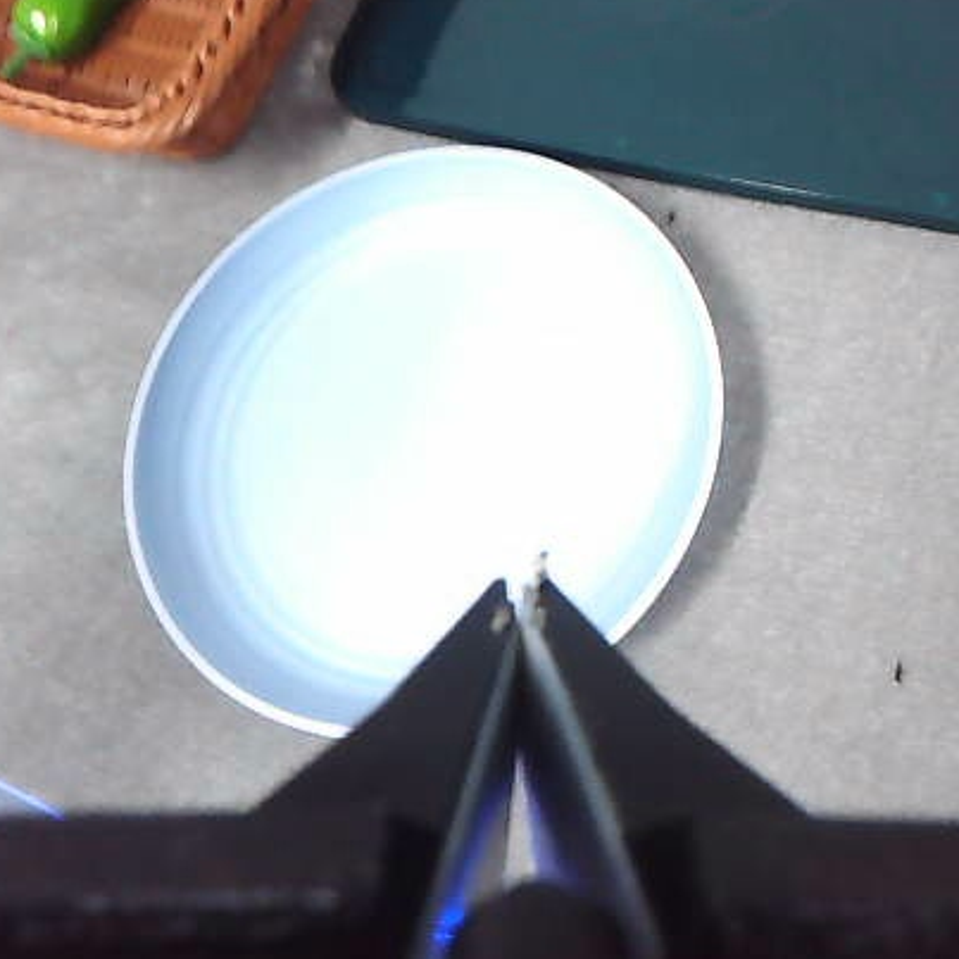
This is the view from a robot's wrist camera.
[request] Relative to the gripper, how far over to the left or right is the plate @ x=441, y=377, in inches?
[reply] 1.1 inches to the left
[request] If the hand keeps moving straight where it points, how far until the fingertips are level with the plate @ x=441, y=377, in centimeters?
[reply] 24.3 centimeters
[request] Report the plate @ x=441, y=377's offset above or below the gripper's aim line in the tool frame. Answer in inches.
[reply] 2.2 inches down
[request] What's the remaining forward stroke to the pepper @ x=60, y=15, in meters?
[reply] 0.345 meters
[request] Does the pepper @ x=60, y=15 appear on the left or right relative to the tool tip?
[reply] left
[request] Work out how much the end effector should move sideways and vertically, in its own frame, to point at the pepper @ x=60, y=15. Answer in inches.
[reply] 7.1 inches to the left and 2.3 inches up
